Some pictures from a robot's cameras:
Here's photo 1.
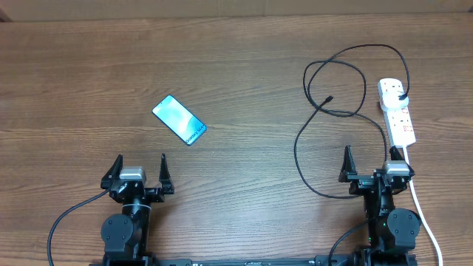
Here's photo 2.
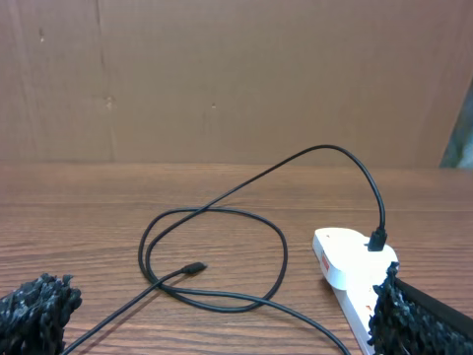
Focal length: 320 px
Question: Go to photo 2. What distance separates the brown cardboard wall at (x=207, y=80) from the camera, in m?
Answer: 0.572

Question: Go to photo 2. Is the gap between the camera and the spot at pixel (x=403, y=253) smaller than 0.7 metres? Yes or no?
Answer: yes

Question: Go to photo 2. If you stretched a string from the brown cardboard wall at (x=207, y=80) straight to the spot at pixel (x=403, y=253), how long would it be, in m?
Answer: 0.411

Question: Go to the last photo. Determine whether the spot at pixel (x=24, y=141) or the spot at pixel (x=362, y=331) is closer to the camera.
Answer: spot at pixel (x=362, y=331)

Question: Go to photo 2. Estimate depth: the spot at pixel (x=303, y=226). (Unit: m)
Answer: 0.452

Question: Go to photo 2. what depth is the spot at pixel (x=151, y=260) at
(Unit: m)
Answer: 0.371

